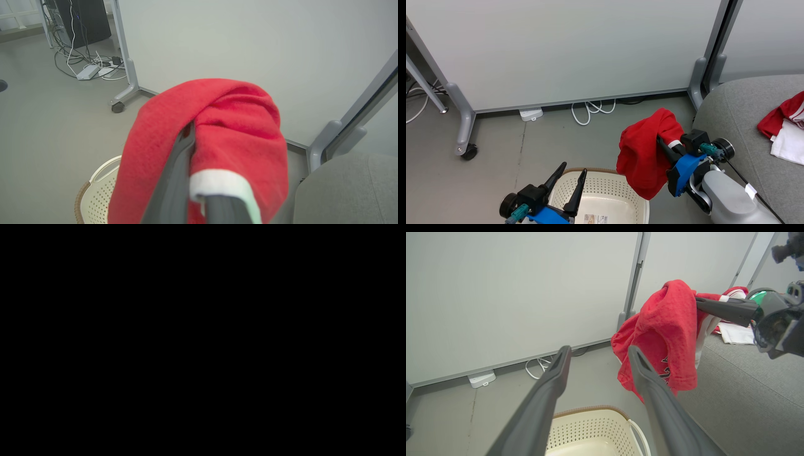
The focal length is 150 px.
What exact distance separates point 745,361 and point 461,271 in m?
0.836

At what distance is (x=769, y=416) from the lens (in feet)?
0.999

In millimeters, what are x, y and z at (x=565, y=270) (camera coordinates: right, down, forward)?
(-153, -269, 586)

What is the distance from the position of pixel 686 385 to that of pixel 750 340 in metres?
0.419

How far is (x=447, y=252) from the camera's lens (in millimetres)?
398

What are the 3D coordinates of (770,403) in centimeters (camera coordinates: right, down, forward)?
(36.0, 13.8, 30.8)

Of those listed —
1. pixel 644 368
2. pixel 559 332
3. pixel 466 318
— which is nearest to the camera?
pixel 644 368

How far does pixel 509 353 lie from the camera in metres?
0.647

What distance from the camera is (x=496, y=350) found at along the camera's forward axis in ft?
2.007

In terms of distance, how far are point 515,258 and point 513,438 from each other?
59.1cm

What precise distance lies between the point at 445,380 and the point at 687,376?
831 mm

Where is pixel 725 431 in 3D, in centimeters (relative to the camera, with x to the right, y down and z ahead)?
(31.7, 24.1, 38.1)

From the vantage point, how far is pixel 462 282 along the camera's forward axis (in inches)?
17.66

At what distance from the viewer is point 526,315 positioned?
60.0 centimetres

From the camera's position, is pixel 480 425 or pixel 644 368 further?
pixel 480 425

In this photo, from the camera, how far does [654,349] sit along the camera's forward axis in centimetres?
19.7

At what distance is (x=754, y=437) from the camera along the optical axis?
0.326 m

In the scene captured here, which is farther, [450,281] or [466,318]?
[466,318]

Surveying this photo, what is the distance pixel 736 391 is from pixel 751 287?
1.324 meters

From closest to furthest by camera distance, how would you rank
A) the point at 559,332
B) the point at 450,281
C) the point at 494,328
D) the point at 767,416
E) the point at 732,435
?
1. the point at 767,416
2. the point at 732,435
3. the point at 450,281
4. the point at 494,328
5. the point at 559,332

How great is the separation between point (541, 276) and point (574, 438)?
570mm

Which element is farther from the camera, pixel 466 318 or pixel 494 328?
pixel 494 328

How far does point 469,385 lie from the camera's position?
2.084 ft
